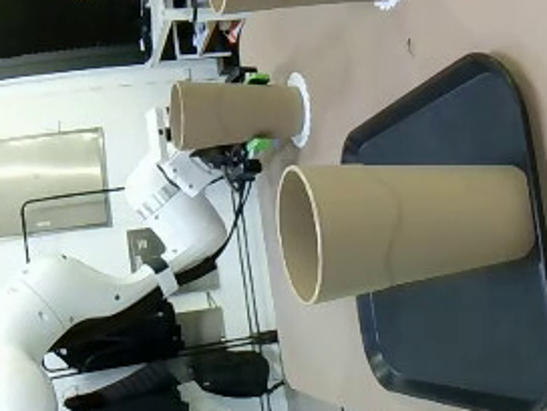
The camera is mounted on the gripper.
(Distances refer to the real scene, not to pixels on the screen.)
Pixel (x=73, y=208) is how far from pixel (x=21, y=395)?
About 3.37 metres apart.
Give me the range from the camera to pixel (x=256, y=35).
About 1.10 metres from the camera.
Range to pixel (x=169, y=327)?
4.05 metres or so.
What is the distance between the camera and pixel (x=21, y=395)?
Close to 0.93 metres.
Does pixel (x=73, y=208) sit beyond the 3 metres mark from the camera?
yes
